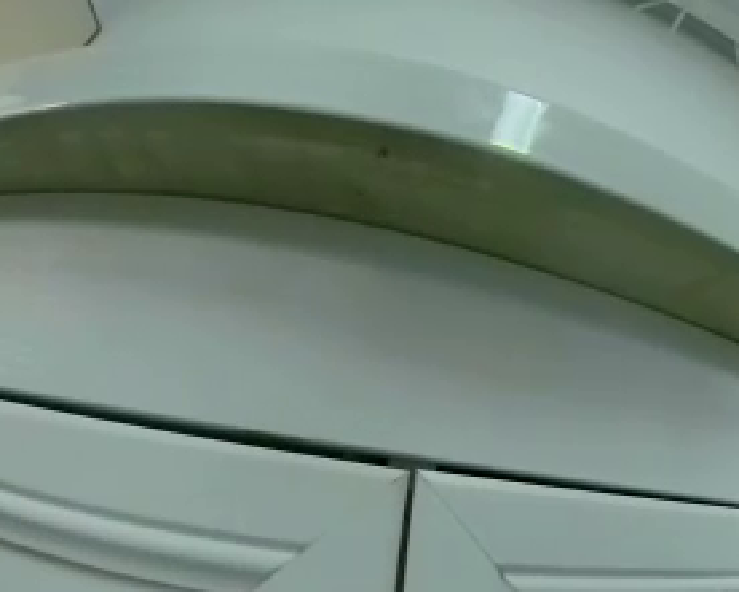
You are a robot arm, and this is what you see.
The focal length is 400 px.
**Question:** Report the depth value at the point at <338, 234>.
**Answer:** 182 millimetres.

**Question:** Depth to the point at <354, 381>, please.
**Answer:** 151 millimetres.

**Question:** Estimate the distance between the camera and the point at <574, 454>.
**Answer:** 134 millimetres.

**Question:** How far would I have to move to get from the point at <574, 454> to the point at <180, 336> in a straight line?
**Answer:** 158 millimetres.

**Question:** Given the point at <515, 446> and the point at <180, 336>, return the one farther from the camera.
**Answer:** The point at <180, 336>.

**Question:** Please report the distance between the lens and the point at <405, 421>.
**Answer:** 143 millimetres.

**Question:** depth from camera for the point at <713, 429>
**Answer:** 137 millimetres.

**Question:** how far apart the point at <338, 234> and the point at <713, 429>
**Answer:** 194 millimetres.

